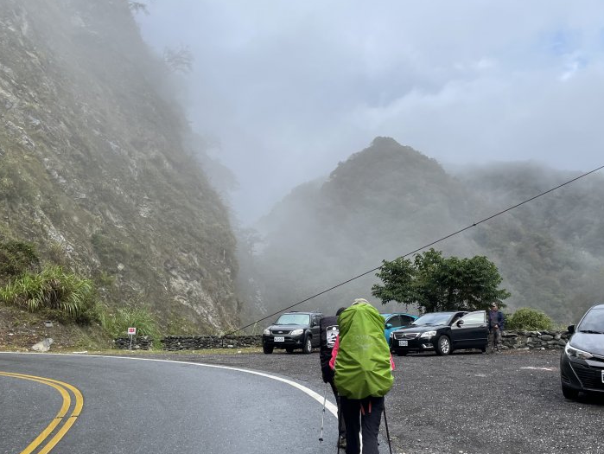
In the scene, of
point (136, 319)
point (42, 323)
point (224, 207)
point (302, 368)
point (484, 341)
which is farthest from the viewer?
point (224, 207)

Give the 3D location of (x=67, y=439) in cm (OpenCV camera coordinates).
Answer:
(-268, 243, 663)

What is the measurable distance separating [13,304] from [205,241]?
28.7 metres

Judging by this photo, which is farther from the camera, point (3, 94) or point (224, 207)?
point (224, 207)

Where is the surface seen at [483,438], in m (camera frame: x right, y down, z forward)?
(2.12, 2.46, 6.72)

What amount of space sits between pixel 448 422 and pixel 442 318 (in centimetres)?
1302

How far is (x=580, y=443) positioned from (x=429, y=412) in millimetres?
2451

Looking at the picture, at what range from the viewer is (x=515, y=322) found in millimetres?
29484

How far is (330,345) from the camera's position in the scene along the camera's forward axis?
602 centimetres

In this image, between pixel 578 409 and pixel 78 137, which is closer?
pixel 578 409

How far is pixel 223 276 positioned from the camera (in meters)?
52.4

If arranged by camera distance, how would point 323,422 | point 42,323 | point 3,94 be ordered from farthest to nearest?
1. point 3,94
2. point 42,323
3. point 323,422

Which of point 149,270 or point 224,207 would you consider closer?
point 149,270

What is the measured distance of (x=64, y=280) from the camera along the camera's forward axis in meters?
25.4

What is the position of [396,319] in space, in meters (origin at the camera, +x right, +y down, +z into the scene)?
(3.88, 3.82, 24.05)

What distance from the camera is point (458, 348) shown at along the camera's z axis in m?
20.0

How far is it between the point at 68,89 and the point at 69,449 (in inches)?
1880

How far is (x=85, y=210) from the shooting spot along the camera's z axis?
129 feet

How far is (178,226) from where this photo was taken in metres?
50.2

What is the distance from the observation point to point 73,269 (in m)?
32.9

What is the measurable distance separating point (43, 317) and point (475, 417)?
2092cm

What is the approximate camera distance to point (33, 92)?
43.2m

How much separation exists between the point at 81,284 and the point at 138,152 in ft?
96.5
